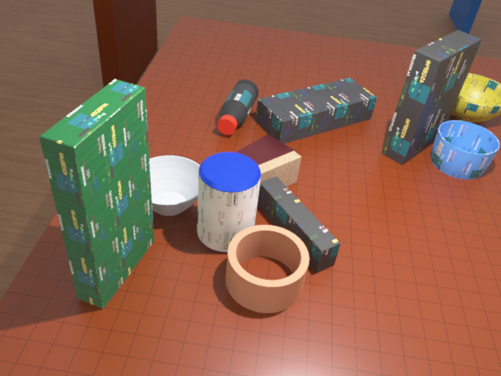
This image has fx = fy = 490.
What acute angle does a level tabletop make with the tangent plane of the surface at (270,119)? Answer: around 90 degrees
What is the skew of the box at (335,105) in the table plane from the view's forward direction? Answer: around 55 degrees
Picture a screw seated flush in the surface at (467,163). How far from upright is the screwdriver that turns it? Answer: around 87 degrees
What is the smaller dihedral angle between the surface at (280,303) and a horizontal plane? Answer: around 90 degrees
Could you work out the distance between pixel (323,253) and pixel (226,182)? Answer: around 14.6 cm
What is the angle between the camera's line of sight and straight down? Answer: around 49 degrees
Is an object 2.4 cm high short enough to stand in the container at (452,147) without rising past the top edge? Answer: yes
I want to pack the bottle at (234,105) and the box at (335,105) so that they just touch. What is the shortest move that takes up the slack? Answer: around 1.1 cm
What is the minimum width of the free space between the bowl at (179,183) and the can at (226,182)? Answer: around 0.5 cm
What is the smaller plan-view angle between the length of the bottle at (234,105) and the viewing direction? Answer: around 11 degrees
